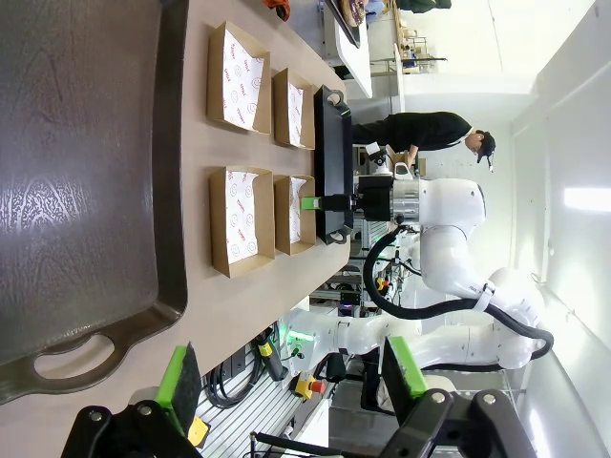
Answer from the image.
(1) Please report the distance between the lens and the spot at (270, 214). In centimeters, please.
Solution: Approximately 53.9 centimeters.
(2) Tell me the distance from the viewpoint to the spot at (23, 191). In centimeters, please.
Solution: Approximately 19.7 centimeters.
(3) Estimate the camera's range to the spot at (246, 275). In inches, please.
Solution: Approximately 20.8 inches.
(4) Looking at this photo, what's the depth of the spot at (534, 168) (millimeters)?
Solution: Approximately 3150 millimeters.
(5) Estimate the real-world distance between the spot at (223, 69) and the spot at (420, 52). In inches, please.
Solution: Approximately 147.1 inches.
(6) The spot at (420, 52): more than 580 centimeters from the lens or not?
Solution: No.
